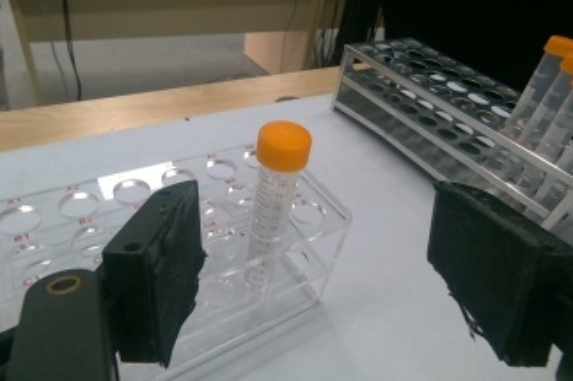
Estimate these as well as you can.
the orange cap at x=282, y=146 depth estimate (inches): 5.6
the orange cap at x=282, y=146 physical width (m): 0.020
